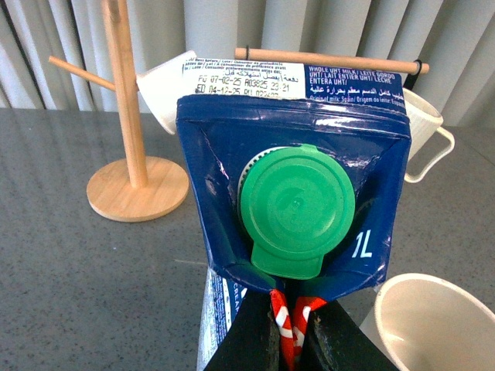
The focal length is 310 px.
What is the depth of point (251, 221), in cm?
7.8
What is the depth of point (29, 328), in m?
0.253
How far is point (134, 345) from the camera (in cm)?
25.3
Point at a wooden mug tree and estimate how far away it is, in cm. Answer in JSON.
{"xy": [135, 166], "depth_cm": 37.6}
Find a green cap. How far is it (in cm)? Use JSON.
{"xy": [296, 207], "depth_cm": 7.7}
